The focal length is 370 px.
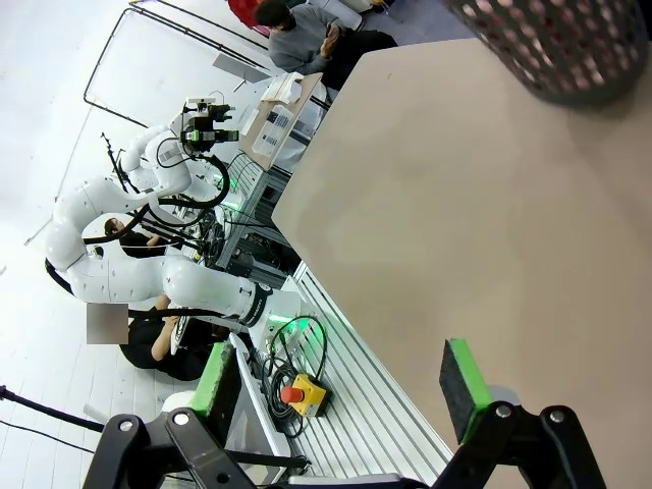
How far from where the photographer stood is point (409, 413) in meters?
0.62

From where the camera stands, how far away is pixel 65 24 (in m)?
2.48

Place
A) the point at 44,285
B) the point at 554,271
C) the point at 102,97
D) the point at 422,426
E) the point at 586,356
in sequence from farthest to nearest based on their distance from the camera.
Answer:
the point at 102,97 → the point at 44,285 → the point at 422,426 → the point at 554,271 → the point at 586,356

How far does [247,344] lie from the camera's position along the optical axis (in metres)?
1.43

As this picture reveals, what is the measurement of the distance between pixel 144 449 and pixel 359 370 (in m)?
0.73

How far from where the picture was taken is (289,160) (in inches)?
88.58

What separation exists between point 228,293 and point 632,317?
2.853ft

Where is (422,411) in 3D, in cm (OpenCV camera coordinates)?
(12.3, 20.8, 43.9)

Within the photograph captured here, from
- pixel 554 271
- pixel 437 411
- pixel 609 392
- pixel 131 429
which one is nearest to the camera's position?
pixel 131 429

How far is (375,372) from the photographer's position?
0.73 meters

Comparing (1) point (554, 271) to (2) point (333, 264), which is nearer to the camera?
(1) point (554, 271)

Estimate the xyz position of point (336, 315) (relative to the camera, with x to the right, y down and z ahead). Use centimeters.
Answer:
(2.2, 16.1, 91.7)

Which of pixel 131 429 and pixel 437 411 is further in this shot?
pixel 437 411

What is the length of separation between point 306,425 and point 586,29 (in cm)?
94.6

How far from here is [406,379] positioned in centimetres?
48.1

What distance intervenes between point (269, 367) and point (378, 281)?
1.709 ft

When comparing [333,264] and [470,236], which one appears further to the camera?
[333,264]

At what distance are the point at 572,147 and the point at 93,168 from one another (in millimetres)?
4000

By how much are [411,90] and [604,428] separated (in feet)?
2.37

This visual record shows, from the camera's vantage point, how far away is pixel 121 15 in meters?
2.70

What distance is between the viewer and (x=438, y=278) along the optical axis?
50.6cm

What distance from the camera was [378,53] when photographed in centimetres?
95.9

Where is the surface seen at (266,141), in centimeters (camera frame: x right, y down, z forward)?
(-35.8, -63.9, 206.4)
